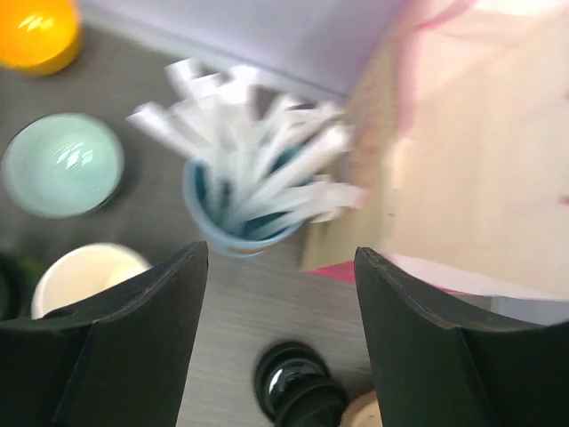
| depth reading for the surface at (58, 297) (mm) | 274 |
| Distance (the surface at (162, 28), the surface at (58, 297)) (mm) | 367 |
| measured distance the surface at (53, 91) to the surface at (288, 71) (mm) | 300 |
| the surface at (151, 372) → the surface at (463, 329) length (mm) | 75 |
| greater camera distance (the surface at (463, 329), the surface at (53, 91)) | surface at (53, 91) |
